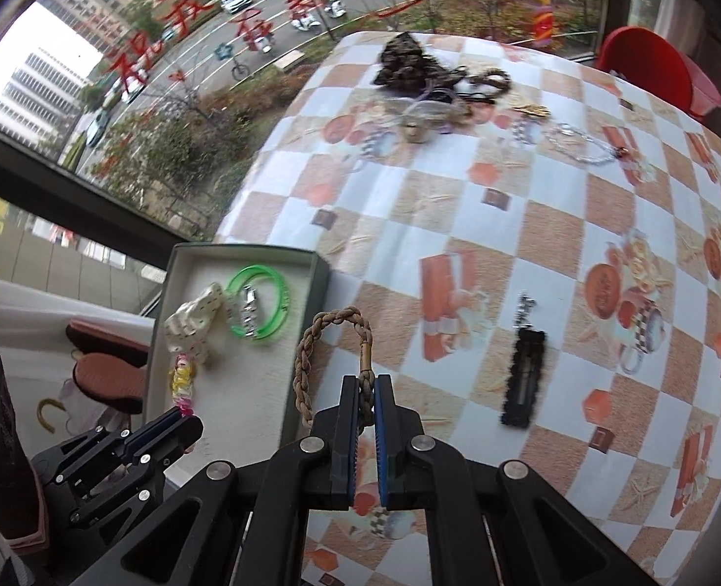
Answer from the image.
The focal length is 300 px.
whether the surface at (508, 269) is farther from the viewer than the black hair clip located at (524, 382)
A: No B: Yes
B
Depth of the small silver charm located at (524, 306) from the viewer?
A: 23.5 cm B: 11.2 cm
A
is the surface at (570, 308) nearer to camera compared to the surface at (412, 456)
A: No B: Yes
A
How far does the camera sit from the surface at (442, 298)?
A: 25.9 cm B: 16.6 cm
A
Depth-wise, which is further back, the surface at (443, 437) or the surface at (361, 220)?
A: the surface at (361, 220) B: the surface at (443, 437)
A
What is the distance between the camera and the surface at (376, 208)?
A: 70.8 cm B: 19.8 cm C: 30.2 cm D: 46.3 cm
C
